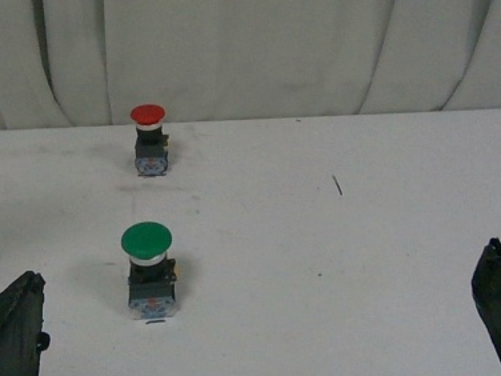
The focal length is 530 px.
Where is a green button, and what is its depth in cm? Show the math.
Pixel: (147, 240)
Edge pixels: (125, 250), (167, 229)
Size in pixels = √((167 - 125)² + (250 - 229)²) = 47 px
True size ≈ 3.5 cm
Distance = focal length · true size / size in pixels = 530 · 3.5 / 47 = 39.5 cm
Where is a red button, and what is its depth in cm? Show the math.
Pixel: (149, 114)
Edge pixels: (131, 114), (164, 114)
Size in pixels = 164 - 131 = 33 px
True size ≈ 3.6 cm
Distance = focal length · true size / size in pixels = 530 · 3.6 / 33 = 57.8 cm
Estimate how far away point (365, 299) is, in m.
0.440
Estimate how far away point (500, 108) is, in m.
0.725
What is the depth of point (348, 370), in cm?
38.3
